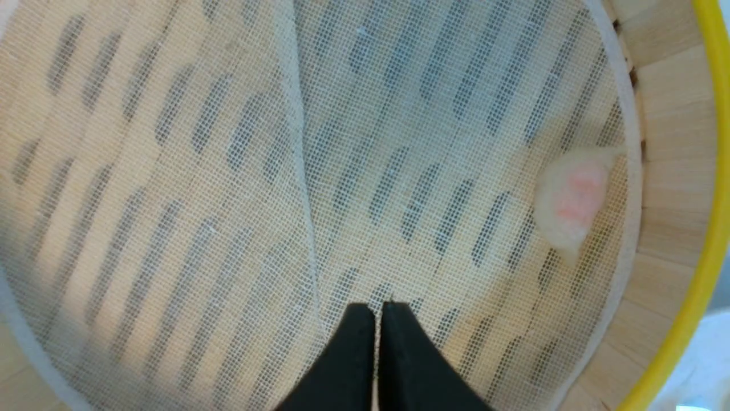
Input: To drag the whitish dumpling toward the centre of the photo, which way should it be pulled, right or left?
Output: left
Input: Dragging the bamboo steamer basket seen at x=670, y=30 to the right in the image: away from the centre or toward the centre?
Output: away from the centre
